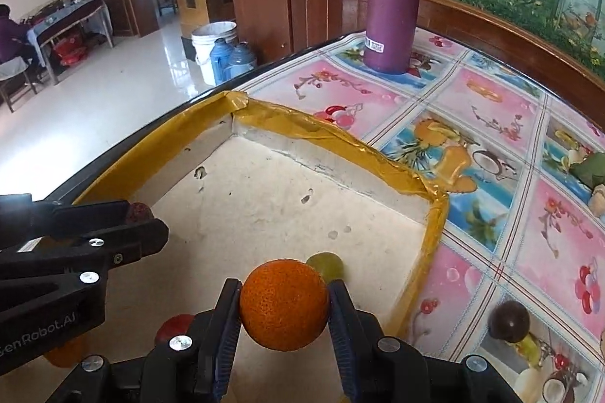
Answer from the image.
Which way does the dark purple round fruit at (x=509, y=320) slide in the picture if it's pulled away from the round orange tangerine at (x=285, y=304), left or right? right
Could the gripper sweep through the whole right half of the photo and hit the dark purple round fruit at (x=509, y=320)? yes
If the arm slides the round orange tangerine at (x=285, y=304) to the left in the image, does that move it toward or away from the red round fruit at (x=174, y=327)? toward
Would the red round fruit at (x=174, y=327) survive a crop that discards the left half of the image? no
